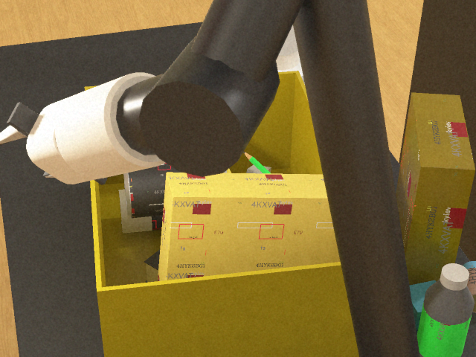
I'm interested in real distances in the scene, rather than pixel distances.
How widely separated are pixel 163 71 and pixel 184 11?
6.176 feet

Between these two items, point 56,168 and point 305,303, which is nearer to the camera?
point 56,168

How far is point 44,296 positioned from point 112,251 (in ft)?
0.370

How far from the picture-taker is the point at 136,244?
1203mm

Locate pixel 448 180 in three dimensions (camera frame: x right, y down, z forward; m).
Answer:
(0.240, 0.002, 1.008)

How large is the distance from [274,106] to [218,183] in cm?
31.6

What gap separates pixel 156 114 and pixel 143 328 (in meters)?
0.481

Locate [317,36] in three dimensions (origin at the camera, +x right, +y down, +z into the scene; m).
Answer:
(0.049, -0.088, 0.546)

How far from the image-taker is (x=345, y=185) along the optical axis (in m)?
0.606

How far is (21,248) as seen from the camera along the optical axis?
119.9 cm

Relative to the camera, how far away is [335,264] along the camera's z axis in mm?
932

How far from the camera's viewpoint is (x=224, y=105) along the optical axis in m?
0.483

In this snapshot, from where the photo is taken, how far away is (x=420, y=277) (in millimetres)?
1102

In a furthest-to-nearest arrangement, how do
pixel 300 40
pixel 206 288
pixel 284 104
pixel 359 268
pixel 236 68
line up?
pixel 284 104 → pixel 206 288 → pixel 359 268 → pixel 300 40 → pixel 236 68

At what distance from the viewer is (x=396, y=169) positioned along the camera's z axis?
1351 millimetres

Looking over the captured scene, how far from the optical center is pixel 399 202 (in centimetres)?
117.5

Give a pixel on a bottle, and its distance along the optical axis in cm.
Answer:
(445,314), 98.1 cm

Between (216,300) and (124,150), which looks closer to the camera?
(124,150)
